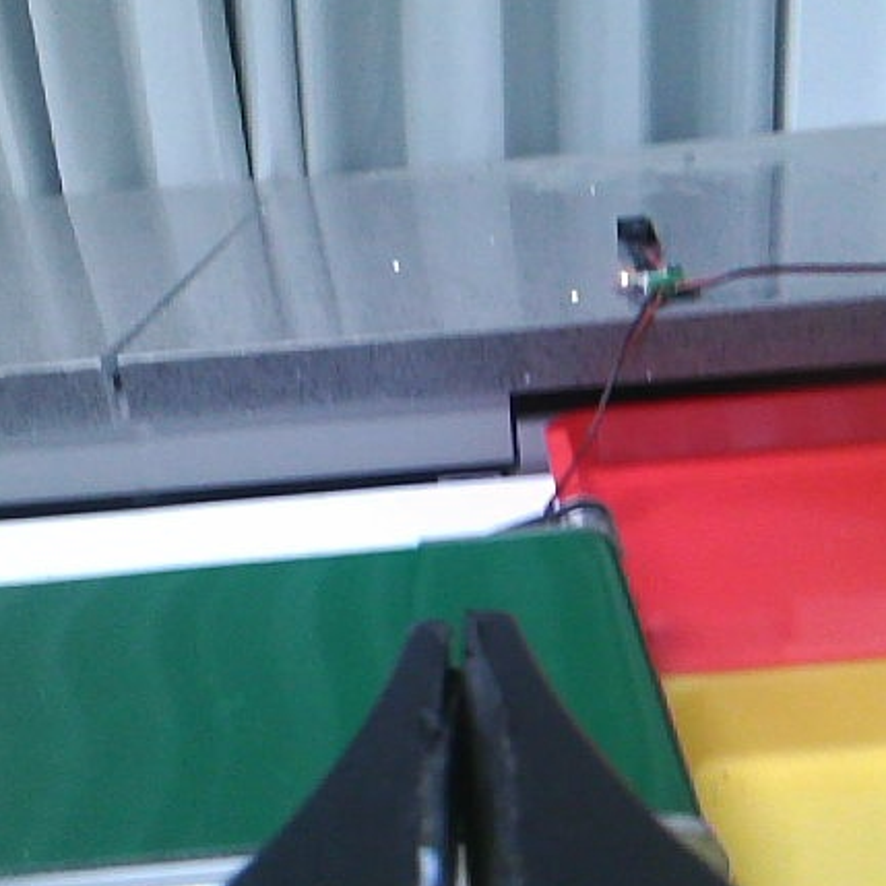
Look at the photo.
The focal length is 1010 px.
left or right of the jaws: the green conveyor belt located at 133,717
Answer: left
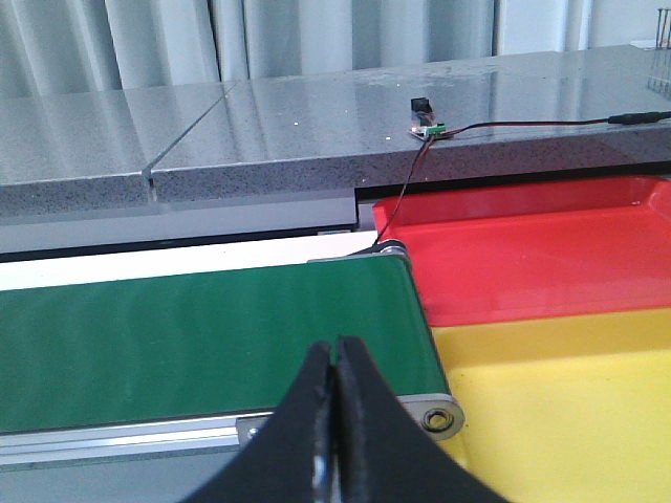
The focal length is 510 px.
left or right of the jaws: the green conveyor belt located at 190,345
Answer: left
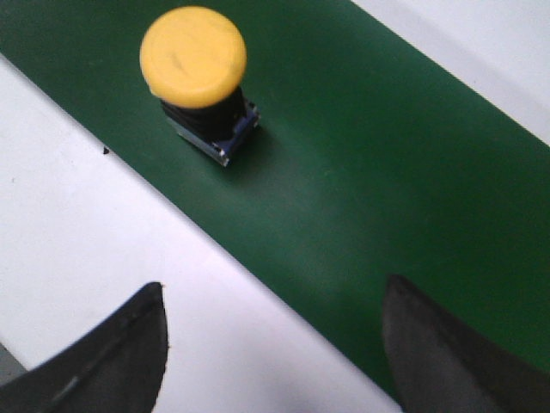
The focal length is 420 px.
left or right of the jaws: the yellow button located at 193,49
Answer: left
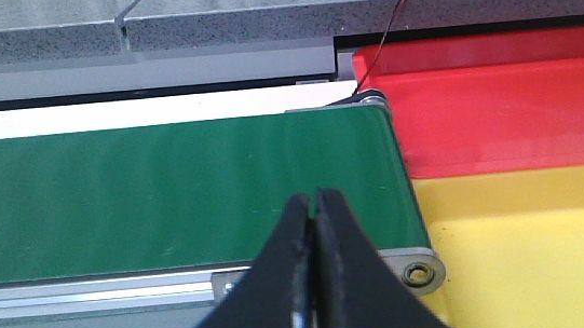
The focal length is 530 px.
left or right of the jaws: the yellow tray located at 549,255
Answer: right
